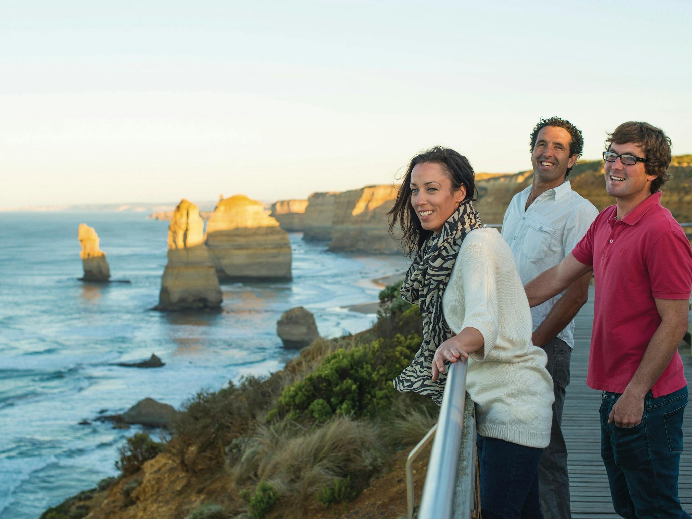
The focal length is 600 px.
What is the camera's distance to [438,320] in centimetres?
204

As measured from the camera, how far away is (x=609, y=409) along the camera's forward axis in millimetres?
2250

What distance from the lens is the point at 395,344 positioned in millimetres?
7785

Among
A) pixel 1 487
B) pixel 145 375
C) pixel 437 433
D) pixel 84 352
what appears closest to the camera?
pixel 437 433

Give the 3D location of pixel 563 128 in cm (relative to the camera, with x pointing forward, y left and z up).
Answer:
(309, -113, 68)

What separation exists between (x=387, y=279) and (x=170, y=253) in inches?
950

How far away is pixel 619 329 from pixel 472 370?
0.60 metres

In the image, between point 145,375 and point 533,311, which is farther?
point 145,375

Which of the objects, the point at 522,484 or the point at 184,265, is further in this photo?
the point at 184,265

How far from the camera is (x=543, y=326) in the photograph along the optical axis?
2725 millimetres

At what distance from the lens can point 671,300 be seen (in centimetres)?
200

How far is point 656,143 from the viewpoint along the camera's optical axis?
2148 mm

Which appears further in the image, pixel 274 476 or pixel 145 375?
pixel 145 375

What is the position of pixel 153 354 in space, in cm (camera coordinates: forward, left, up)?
(2852, 920, -457)

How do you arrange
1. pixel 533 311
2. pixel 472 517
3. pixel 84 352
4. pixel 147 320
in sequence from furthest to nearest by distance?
pixel 147 320
pixel 84 352
pixel 533 311
pixel 472 517

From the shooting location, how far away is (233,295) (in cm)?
5097

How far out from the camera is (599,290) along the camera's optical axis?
7.57ft

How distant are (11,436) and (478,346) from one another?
70.5ft

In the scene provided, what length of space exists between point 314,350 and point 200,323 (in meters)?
30.5

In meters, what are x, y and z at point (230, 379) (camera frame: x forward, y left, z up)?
(23.66, 4.60, -4.76)

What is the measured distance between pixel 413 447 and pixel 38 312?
155ft

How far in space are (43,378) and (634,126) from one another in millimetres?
29187

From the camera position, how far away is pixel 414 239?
2455 mm
